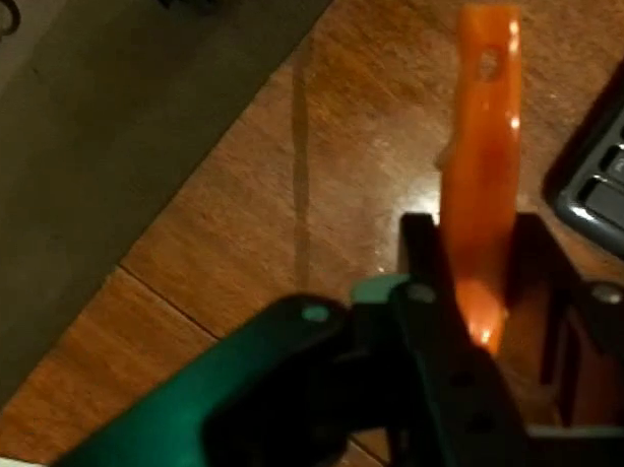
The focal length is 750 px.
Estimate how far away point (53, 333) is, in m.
1.212
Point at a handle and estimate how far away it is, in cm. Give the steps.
Location: (484, 121)
Endpoints: (441, 174), (517, 180)
Span in pixels = sqrt((517 - 441)^2 + (180 - 174)^2) = 76 px
Real span: about 1.5 cm
Distance from the camera = focal length * real span / span in pixels = 750 * 1.5 / 76 = 14.8 cm
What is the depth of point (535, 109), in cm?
37.6
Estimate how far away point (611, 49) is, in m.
0.370
